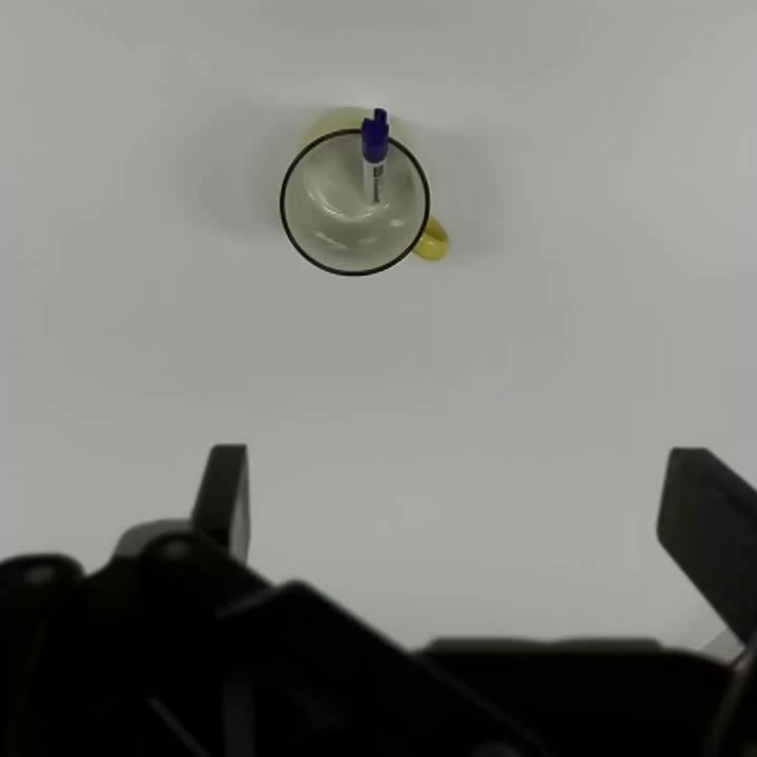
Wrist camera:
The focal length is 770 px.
Q: I'm curious, is the mug wider than 4 cm?
A: yes
Q: So if the mug seen at <322, 195> were to go to where the marker seen at <375, 147> is, what's that move in the camera's left/right, up/down and forward/back? In centimeters, please.
A: right 3 cm; up 0 cm; back 10 cm
